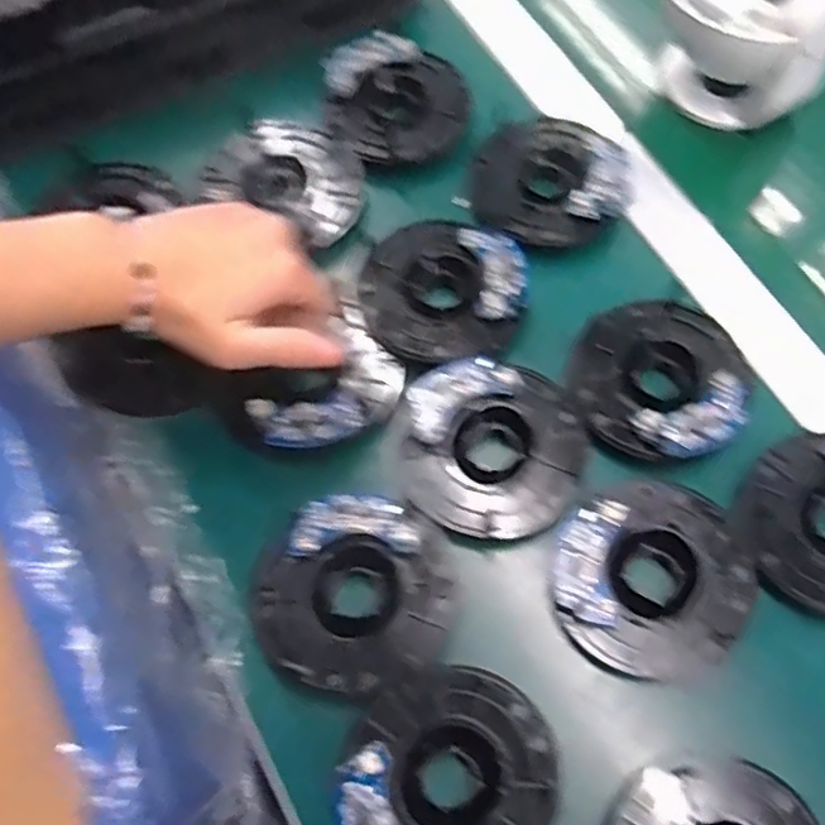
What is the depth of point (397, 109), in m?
0.478
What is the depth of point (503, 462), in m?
0.390
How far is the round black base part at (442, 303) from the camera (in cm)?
42.9
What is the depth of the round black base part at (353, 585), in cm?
37.6
